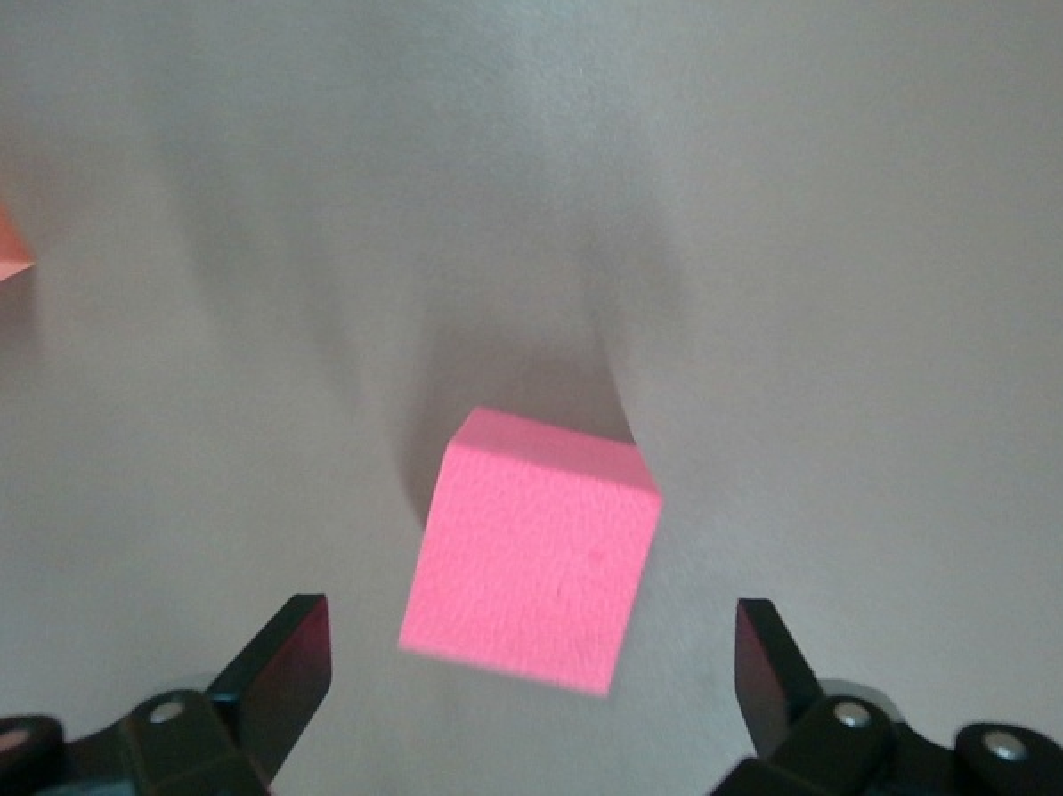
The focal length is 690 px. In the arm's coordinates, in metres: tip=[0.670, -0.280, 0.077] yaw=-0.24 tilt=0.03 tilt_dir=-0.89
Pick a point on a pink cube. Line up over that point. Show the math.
Pink cube: pixel (543, 510)
Where the gripper would land: (535, 597)
Gap right in the image ≈ 0.003 m
Gap up in the image ≈ 0.024 m
Image right, in the arm's axes = (cos(yaw), sin(yaw)) = (cos(-0.24), sin(-0.24)) = (0.971, -0.238)
Image up, in the arm's axes = (-sin(yaw), cos(yaw)) = (0.238, 0.971)
Move = gap right * image right + gap up * image up = 0.003 * (0.971, -0.238) + 0.024 * (0.238, 0.971) = (0.009, 0.023) m
Goal = tip + move = (0.670, -0.280) + (0.009, 0.023) = (0.679, -0.257) m
Length of the move = sqrt(0.009^2 + 0.023^2) = 0.025 m
Lined up before the move (within 0.02 m)? 0.025 >= 0.02, so no
